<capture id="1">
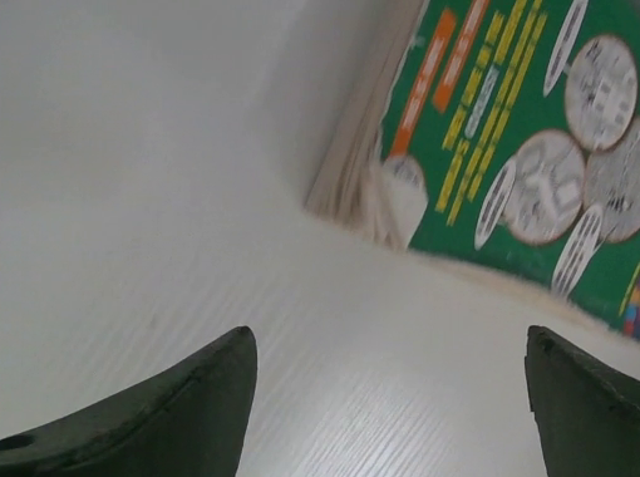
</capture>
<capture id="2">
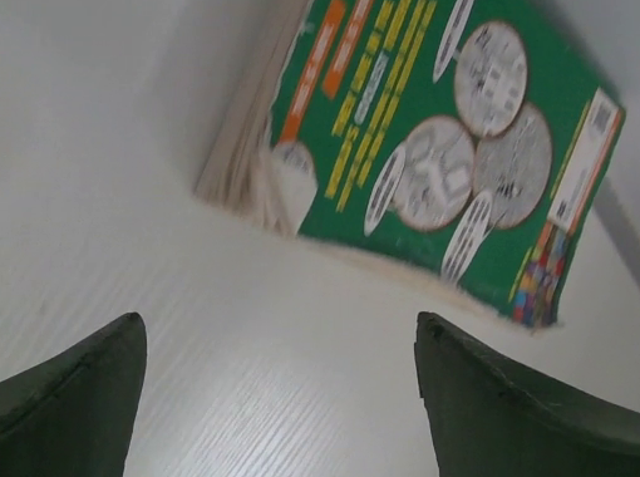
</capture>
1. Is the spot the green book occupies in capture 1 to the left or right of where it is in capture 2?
Right
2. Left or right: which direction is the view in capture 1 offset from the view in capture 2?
Left
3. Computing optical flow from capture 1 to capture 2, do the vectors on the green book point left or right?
Left
